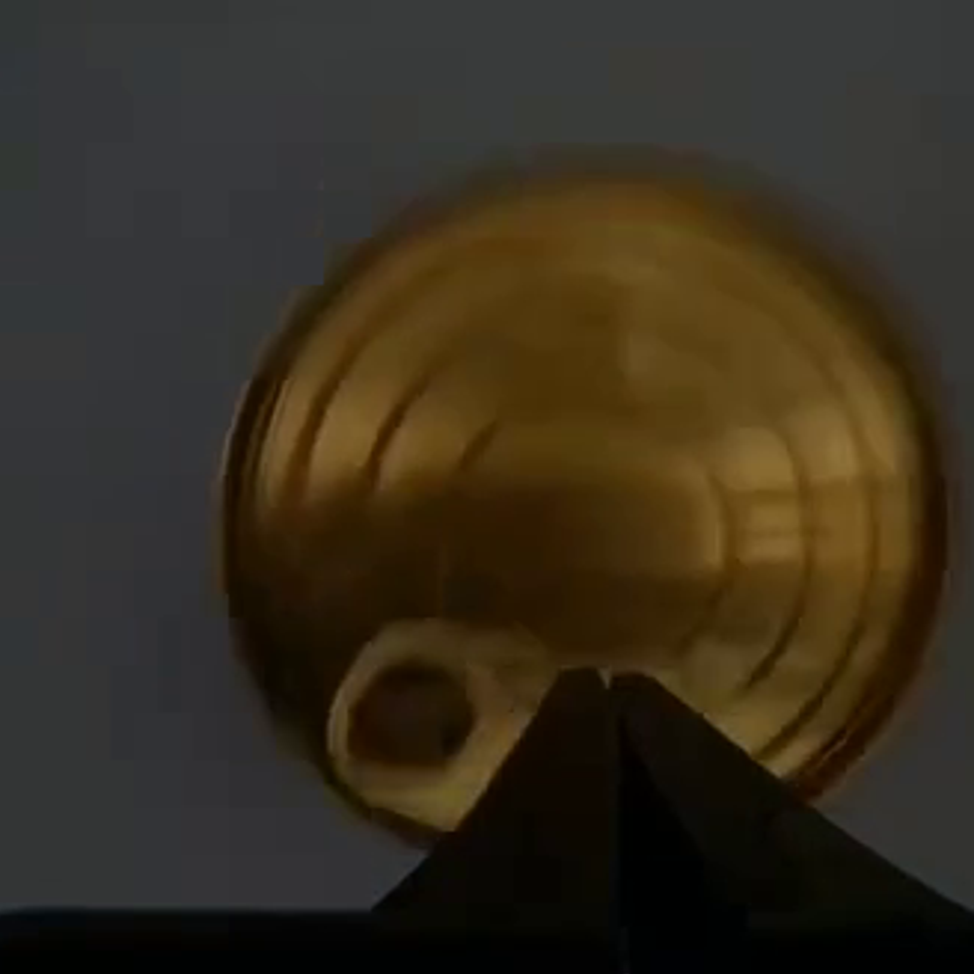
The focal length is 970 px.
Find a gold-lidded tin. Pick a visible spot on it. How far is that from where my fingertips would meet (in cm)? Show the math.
Where the fingertips would meet: pixel (614, 703), depth ~ 10.9 cm
Gold-lidded tin: pixel (583, 458), depth ~ 13.2 cm
Ahead = object depth - fingertip depth = 13.2 - 10.9 = 2.3 cm
Right of the fingertips ~ -0.2 cm
Down from the fingertips ~ -2.9 cm
Distance = sqrt(ahead**2 + right**2 + down**2) = sqrt(2.3**2 + (-0.2)**2 + (-2.9)**2) = 3.7 cm
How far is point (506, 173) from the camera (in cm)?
12.8
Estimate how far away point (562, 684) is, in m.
0.098
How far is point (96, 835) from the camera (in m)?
0.144
